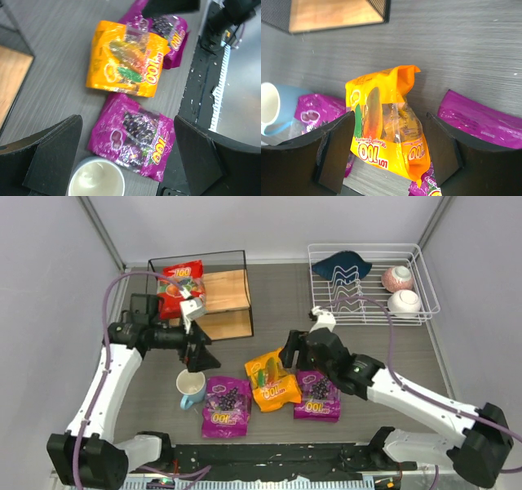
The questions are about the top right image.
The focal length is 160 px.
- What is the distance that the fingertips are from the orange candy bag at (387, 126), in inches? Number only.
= 3
